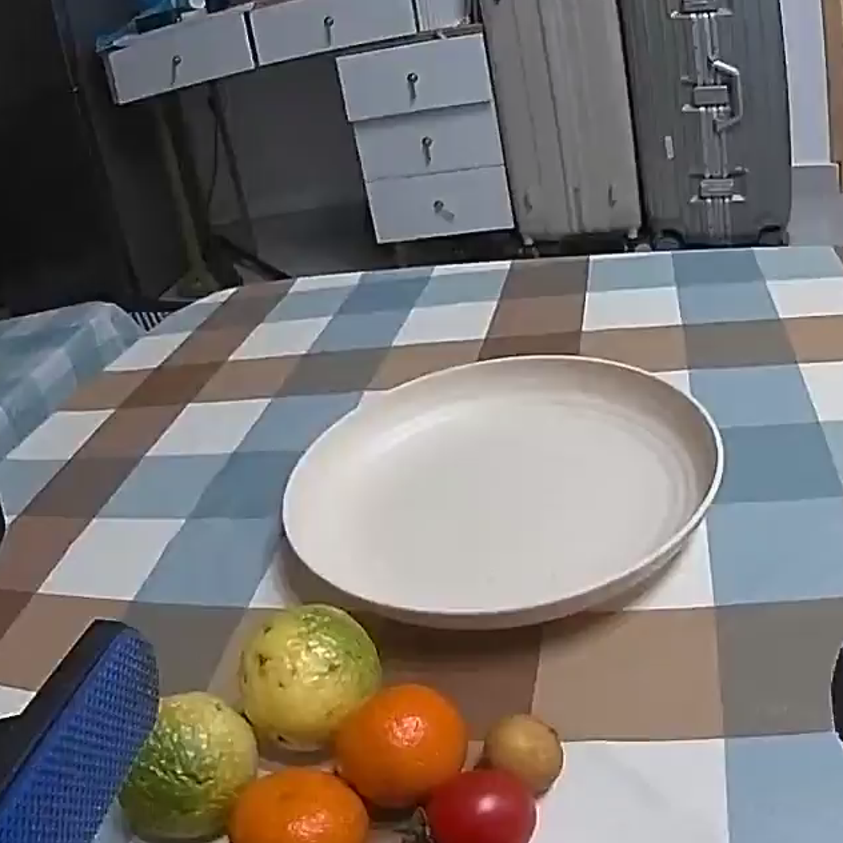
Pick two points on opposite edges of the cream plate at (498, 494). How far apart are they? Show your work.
True size ≈ 20.6 cm
Edges: (282, 523), (722, 461)
Size in the image = √((722 − 282)² + (523 − 461)²) = 444 px
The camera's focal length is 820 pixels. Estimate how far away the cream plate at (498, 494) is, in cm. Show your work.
Depth = focal length × true size / size in the image = 820 × 20.6 / 444 = 38.0 cm
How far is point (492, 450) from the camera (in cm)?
44.3
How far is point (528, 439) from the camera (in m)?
0.447
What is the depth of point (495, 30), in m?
1.693
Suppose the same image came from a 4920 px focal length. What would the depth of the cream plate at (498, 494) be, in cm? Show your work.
Depth = focal length × true size / size in the image = 4920 × 20.6 / 444 = 228.3 cm
